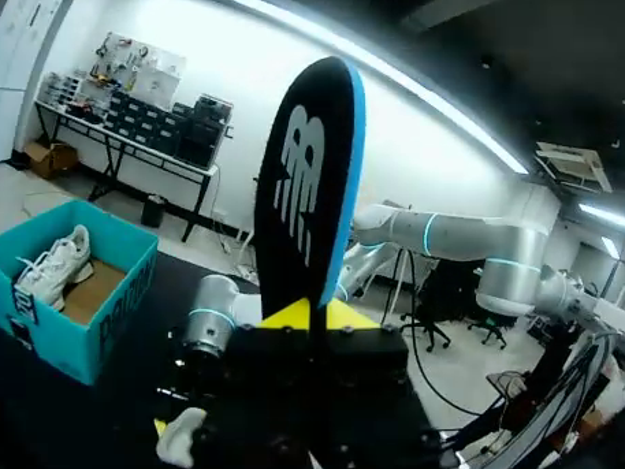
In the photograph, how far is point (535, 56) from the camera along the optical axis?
2.185 metres

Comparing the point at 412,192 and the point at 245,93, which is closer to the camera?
the point at 245,93

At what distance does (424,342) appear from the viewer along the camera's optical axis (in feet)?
9.232

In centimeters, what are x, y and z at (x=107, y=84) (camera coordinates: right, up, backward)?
(-258.4, 175.9, -253.8)

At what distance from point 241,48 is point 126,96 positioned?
4.705ft

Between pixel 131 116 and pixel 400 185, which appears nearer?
pixel 131 116

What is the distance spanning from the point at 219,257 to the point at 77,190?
1867 millimetres

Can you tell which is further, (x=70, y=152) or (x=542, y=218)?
(x=542, y=218)

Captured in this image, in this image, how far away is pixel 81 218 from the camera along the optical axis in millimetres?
604

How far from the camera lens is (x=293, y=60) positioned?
2.913 meters

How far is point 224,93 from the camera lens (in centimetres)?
289.5

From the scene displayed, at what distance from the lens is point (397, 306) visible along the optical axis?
3483 millimetres

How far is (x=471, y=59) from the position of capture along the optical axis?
9.729ft

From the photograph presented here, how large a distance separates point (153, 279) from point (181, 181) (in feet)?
9.037

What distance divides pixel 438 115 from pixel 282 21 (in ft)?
7.924

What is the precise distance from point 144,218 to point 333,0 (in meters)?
3.188

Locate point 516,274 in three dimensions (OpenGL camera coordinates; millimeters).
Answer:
(359, -83, -417)

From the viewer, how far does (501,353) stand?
10.346 ft

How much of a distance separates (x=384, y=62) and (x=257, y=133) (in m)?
1.671

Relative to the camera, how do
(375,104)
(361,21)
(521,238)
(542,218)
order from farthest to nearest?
(542,218)
(375,104)
(361,21)
(521,238)

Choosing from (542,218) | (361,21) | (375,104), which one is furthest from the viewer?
(542,218)

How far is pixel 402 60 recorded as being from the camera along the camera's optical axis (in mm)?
2794

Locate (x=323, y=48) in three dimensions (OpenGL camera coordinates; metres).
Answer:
(0.130, 2.201, -2.920)
